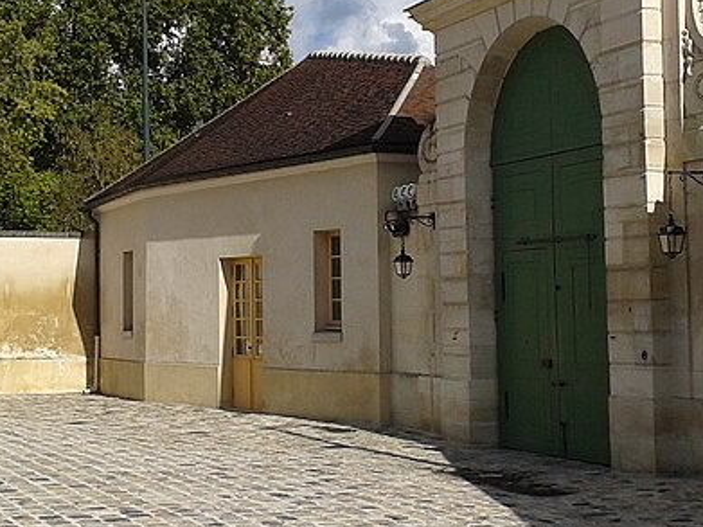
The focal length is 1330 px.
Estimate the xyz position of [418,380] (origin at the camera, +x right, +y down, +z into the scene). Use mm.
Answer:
(804, 1414, 16123)

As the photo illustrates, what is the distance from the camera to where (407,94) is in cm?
1898

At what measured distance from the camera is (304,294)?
18.3 metres

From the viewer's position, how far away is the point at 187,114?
40.7 metres

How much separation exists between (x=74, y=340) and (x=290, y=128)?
7.25 meters

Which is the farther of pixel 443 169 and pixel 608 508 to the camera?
pixel 443 169

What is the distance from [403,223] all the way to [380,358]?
1.88 metres

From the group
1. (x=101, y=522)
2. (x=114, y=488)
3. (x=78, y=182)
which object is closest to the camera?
(x=101, y=522)

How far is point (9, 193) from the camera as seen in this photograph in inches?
1271

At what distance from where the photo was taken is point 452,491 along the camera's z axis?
1135 centimetres

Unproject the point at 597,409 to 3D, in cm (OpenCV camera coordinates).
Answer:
(240, 142, 1301)

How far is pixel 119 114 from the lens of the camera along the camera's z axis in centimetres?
3971

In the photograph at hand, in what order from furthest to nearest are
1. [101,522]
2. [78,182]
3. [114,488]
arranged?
1. [78,182]
2. [114,488]
3. [101,522]

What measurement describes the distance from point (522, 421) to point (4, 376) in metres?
13.0

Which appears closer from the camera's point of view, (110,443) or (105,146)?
(110,443)

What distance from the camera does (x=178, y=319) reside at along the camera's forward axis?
21.1 m

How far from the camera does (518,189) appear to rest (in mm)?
14386

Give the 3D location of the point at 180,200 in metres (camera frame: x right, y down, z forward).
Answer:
(-2.71, -1.00, 21.06)

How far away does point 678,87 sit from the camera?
12.2 m

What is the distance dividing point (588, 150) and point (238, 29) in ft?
96.9

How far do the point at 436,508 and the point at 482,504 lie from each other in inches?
16.0

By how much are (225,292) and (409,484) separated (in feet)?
28.5

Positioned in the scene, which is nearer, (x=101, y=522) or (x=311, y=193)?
(x=101, y=522)
